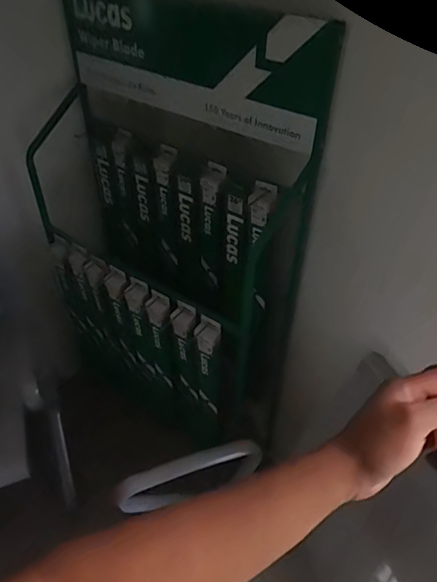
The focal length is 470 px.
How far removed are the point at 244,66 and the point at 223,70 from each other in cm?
5.1

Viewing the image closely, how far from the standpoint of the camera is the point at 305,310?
115.9 cm

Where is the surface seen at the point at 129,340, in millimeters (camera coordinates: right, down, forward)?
(-247, 138, 1287)

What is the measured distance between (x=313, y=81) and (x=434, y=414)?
68.5cm

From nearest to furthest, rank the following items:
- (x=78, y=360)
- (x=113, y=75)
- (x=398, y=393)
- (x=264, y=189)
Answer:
(x=398, y=393), (x=264, y=189), (x=113, y=75), (x=78, y=360)

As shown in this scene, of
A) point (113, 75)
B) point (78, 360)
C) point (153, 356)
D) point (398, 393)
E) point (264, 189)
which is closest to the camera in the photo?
point (398, 393)

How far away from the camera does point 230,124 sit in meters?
0.978

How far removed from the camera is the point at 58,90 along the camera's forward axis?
1.131 m

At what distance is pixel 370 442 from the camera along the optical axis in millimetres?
364

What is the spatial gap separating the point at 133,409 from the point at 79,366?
0.246m

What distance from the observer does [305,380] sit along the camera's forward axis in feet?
3.952

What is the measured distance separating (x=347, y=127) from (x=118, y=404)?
0.961 m

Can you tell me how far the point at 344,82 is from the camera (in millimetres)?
841

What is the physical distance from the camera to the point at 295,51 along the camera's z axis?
842 mm

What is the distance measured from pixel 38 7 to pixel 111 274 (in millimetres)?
564

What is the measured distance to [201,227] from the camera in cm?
115.6

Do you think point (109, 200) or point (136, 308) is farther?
point (109, 200)

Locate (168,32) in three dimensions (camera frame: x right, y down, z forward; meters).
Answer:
(-0.100, -0.514, 0.956)

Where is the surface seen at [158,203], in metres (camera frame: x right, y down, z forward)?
(-0.153, -0.222, 1.209)

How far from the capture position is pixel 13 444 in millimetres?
1177

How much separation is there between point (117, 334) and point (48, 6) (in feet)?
2.614

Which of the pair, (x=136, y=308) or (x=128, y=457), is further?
(x=128, y=457)

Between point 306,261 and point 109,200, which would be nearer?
point 306,261
